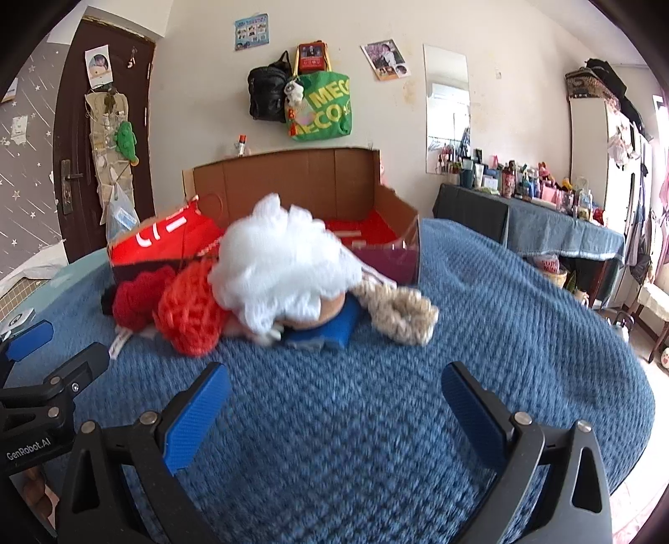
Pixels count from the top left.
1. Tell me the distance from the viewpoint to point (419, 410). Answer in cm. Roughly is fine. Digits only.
12
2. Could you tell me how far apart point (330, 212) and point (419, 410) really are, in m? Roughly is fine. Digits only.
0.40
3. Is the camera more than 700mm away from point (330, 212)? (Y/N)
N.
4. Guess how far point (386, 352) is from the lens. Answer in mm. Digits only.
161
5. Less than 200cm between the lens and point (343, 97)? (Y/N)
Y.
